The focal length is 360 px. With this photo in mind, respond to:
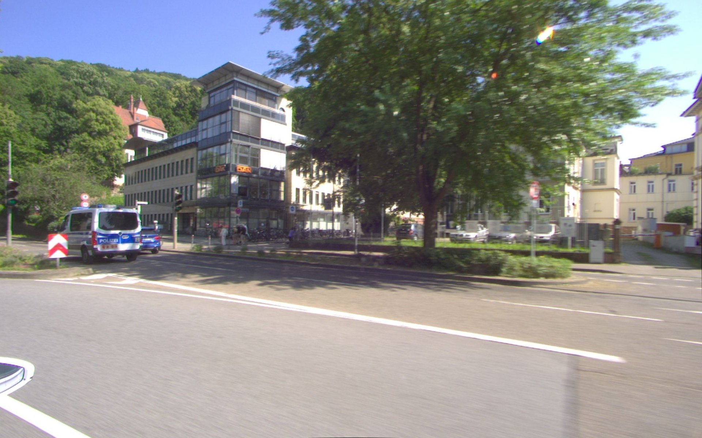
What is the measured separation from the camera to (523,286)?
10.7 m

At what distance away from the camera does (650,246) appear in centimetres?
2597

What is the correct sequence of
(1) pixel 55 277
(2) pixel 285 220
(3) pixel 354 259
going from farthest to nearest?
(2) pixel 285 220 → (3) pixel 354 259 → (1) pixel 55 277

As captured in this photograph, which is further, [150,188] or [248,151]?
[150,188]

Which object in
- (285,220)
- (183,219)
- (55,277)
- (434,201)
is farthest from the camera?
(183,219)

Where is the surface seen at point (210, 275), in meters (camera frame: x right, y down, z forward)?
(-4.61, 1.56, 11.72)

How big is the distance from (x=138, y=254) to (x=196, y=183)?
2995cm

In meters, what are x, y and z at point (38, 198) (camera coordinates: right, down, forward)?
(-31.71, -2.62, 36.34)

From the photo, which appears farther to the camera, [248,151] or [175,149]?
[175,149]

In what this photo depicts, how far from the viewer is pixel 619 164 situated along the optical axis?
45548 millimetres

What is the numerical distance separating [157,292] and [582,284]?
1174cm

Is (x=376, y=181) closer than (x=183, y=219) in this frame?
Yes

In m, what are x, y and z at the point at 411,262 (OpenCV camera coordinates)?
(2.26, 1.35, 13.51)

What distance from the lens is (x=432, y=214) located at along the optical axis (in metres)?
14.5

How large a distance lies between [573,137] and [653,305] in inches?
192

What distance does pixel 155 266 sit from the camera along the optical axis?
13873 mm

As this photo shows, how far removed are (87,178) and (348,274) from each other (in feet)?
102

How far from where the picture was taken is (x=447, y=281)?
11.5 m

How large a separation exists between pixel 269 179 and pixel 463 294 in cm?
3538

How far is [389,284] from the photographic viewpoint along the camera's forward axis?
10.5 meters

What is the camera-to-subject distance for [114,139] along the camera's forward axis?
239 feet

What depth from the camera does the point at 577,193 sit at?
40.9m

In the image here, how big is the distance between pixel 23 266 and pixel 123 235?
382 centimetres
